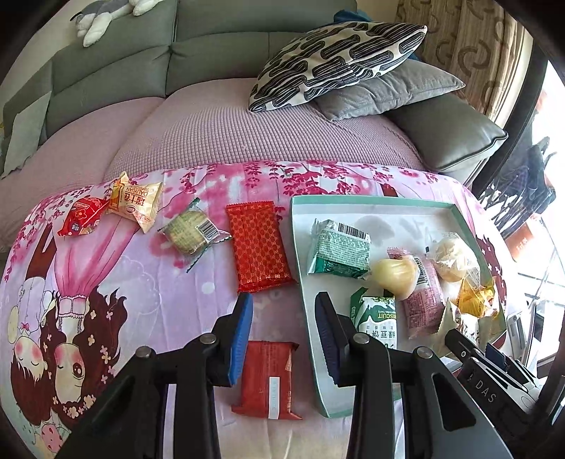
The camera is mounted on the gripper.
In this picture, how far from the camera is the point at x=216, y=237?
That's 23.0 cm.
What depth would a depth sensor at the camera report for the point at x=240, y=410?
Maybe 13.2 cm.
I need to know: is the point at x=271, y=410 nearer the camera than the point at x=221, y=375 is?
No.
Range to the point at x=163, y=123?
That's 39.5 cm.
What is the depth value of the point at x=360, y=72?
30.9 cm.
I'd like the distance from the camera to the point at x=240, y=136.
Somewhere near 36.2 cm.
